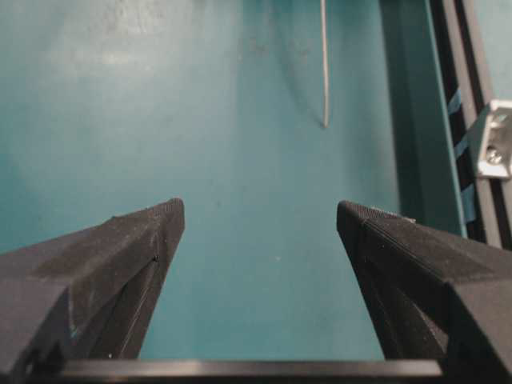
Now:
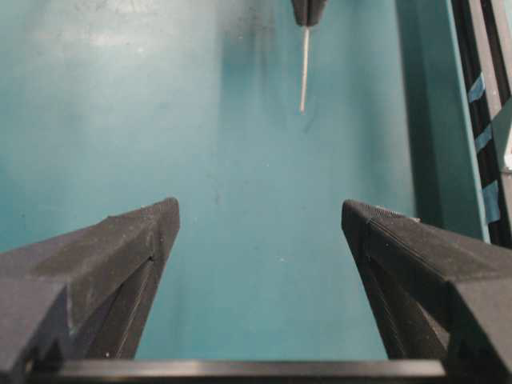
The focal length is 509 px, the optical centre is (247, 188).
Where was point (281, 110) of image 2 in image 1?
[277, 122]
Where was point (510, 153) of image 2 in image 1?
[482, 160]
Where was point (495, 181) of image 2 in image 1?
[471, 185]
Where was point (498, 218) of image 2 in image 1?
[473, 218]
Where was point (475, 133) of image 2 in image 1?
[454, 142]
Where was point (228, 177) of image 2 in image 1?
[229, 182]
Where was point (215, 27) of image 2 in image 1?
[216, 47]
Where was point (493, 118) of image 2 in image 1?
[468, 128]
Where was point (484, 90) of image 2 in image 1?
[461, 104]
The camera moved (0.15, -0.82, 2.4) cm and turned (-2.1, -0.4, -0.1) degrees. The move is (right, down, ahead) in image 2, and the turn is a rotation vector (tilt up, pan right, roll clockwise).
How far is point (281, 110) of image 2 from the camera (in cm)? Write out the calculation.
In image 1: (277, 122)
Lens distortion: small
Without the rotation = (277, 122) rotated by (2.1, 0.4, 0.1) degrees = (281, 103)
Parallax in y = 103 − 110 = -7 px, too small to triangulate
Depth by eye ≈ 28.4 cm
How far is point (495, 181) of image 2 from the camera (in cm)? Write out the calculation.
In image 1: (471, 185)
Lens distortion: small
Without the rotation = (471, 185) rotated by (2.1, 0.4, 0.1) degrees = (475, 167)
Parallax in x = 475 − 495 = -20 px
Pixels from centre = 475 − 247 = 228 px
Depth = (focal length × move right − pixels from centre × move ahead) ÷ parallax = (509 × 0.15 − 228 × 2.4) ÷ (-20) = (76.35 − 547.2) ÷ (-20) = -470.85 ÷ (-20) = 23.5 cm
